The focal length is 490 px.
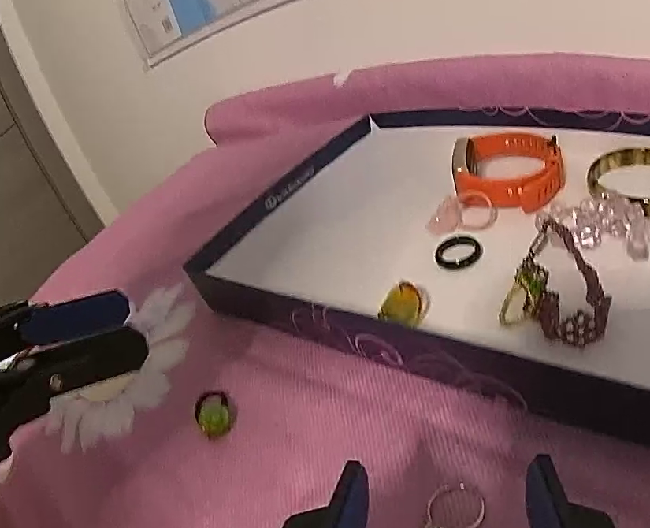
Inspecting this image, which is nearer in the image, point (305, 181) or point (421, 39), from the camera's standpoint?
point (305, 181)

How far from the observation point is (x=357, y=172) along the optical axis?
0.341m

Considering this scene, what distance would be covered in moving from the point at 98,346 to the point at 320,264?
5.26 inches

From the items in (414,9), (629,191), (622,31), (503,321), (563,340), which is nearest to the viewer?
(563,340)

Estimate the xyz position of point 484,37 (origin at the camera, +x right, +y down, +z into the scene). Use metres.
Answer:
(0.117, -0.192, 0.352)

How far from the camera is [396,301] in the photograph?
20.5 centimetres

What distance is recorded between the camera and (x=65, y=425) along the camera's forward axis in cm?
26.0

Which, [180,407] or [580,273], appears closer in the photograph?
[580,273]

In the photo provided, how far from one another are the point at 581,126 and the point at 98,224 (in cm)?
147.0

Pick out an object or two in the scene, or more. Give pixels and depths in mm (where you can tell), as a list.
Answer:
- black ring (457,252)
- dark blue tray (520,381): 134 mm
- purple bead bracelet (581,297)
- mottled bangle (644,179)
- silver ring (455,511)

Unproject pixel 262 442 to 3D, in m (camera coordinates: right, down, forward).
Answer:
(-0.027, 0.071, 0.186)

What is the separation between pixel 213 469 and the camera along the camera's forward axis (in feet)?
0.610

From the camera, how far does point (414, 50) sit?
409 millimetres

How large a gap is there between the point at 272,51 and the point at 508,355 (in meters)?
0.509

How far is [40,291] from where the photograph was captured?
1.594 ft

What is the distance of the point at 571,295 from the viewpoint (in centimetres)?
17.6

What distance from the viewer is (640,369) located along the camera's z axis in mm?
136

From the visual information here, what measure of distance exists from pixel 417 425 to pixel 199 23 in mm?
620
